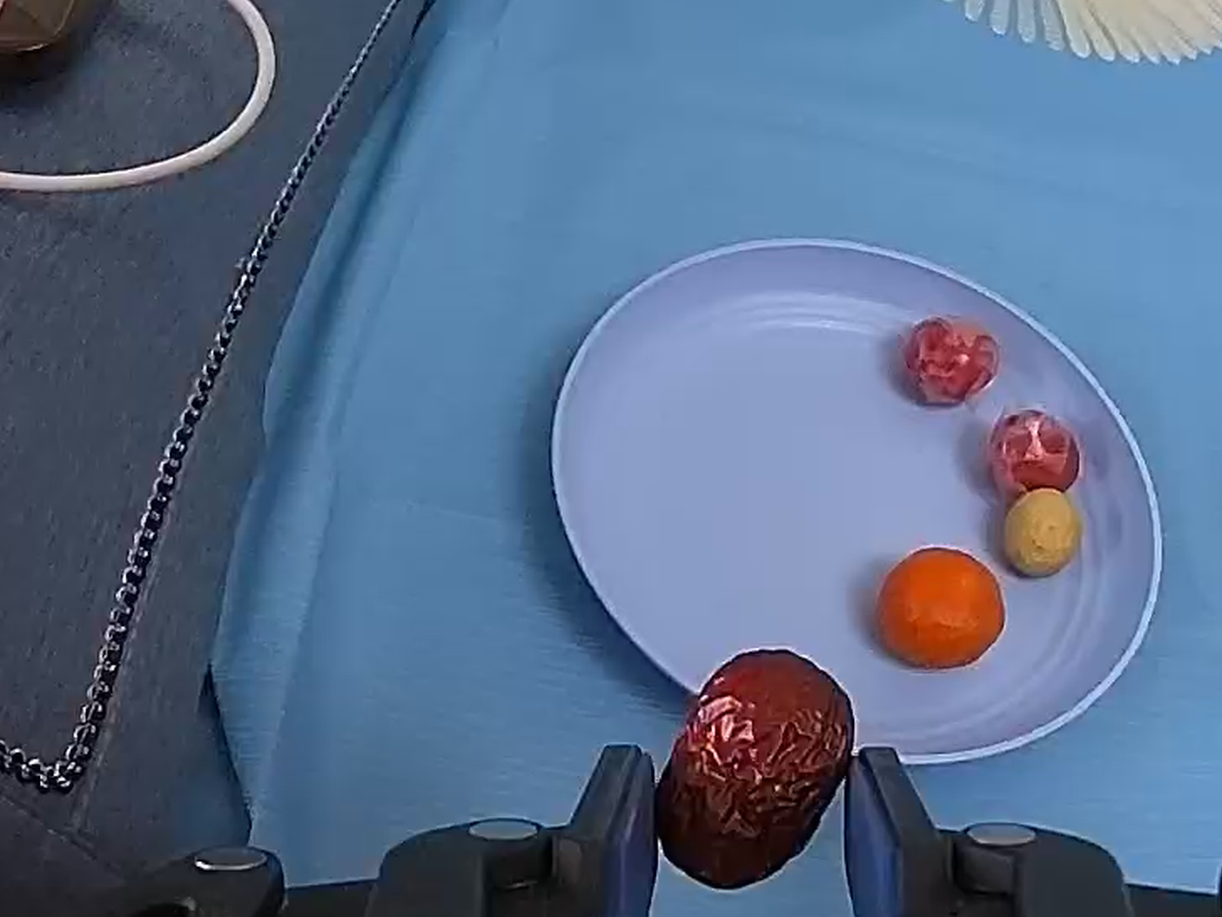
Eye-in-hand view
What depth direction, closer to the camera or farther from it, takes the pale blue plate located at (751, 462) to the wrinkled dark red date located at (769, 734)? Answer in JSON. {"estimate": "closer"}
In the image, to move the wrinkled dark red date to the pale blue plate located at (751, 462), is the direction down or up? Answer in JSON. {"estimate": "up"}
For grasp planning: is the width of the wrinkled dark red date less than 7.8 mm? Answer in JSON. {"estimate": false}
